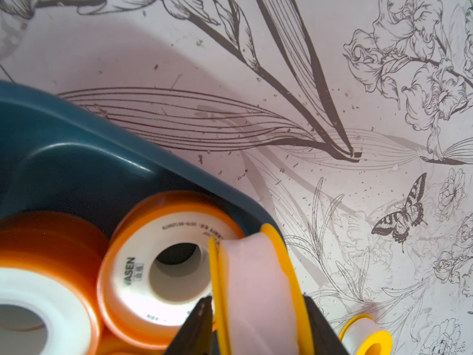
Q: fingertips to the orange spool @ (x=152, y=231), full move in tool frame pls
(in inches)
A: left 1.9 inches; up 1.1 inches; forward 0.6 inches
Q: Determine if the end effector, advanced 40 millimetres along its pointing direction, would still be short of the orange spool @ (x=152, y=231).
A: no
